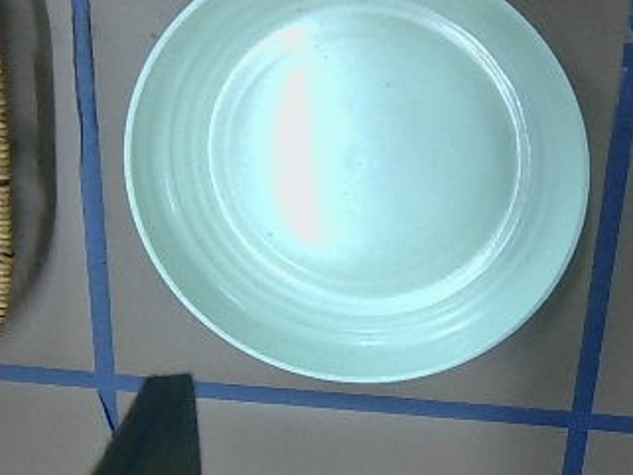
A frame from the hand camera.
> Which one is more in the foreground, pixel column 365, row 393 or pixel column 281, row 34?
pixel column 281, row 34
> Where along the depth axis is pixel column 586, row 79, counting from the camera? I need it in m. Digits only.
0.382
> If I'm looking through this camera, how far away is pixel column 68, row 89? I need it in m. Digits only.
0.419
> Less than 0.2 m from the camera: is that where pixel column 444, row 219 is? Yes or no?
No
